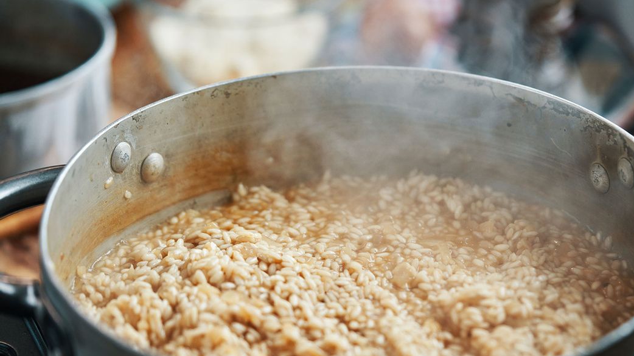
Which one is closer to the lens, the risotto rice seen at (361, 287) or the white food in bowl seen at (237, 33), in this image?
risotto rice
